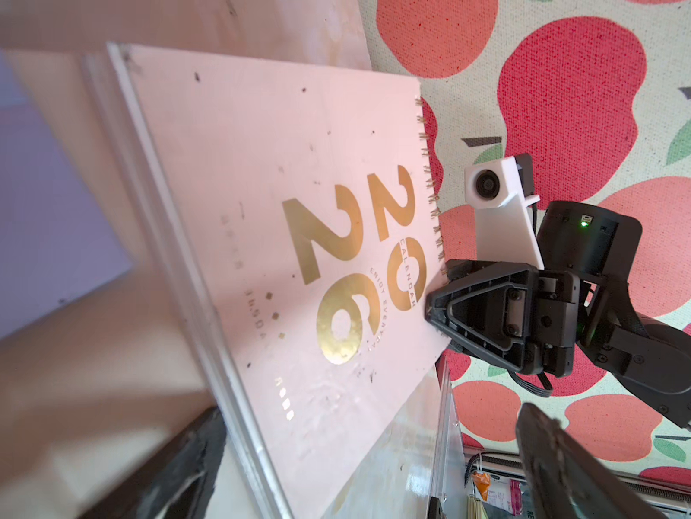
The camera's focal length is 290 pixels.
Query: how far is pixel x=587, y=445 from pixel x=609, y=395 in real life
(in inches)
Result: Roughly 5.7 in.
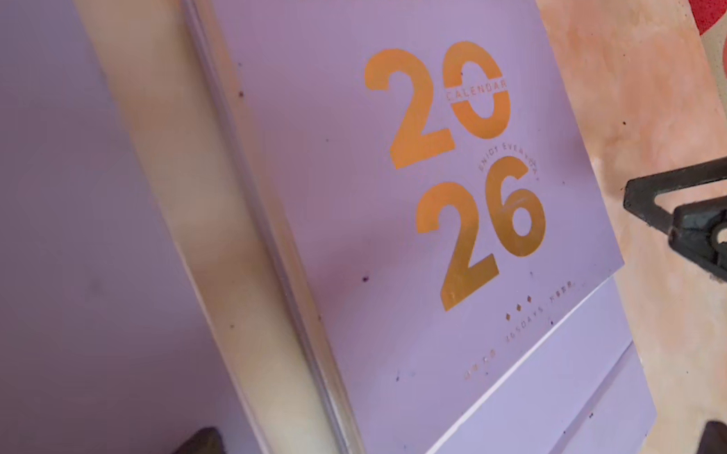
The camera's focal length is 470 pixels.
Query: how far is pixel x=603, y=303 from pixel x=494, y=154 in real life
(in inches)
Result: Roughly 3.7 in.
